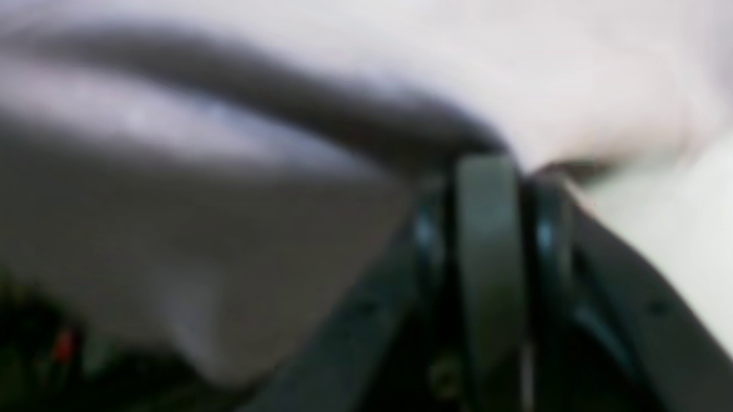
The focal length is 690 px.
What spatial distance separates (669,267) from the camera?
0.190 m

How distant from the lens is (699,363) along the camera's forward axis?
0.066 meters

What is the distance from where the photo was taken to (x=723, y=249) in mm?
190

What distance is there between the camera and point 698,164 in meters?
0.192

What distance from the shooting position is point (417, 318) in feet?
0.288

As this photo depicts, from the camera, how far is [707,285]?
189mm
